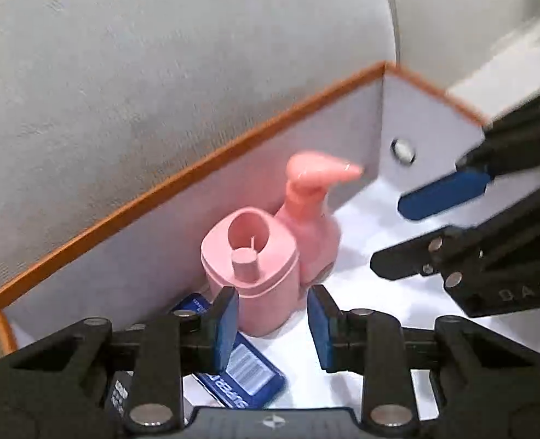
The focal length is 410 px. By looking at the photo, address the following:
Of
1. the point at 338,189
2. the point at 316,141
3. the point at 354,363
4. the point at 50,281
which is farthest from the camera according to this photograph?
the point at 338,189

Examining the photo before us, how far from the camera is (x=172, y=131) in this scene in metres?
0.276

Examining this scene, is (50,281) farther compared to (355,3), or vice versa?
(355,3)

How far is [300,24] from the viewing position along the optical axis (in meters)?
0.306

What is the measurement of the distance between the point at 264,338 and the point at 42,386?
216 mm

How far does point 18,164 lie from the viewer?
0.727 ft

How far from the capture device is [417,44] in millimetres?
400

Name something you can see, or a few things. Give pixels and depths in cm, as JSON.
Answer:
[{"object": "blue packet", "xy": [241, 371], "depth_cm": 24.1}, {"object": "pink jug-shaped container", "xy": [251, 267], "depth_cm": 21.8}, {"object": "pink pump bottle", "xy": [312, 216], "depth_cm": 24.7}, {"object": "grey sofa backrest", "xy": [134, 24], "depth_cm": 23.5}]

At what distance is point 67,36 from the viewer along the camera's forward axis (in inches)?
8.41

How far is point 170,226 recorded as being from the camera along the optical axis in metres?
0.235

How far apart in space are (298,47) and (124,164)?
0.544 feet

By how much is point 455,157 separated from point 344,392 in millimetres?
175

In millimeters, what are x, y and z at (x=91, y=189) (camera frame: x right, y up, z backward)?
(-119, 19, -256)

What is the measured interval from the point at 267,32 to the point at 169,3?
0.082 meters

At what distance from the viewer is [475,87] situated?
1.470ft

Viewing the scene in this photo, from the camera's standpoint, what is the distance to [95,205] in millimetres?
262

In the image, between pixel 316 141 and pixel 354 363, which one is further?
pixel 316 141

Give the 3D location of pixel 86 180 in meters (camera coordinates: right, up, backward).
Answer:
(-0.121, 0.024, -0.252)
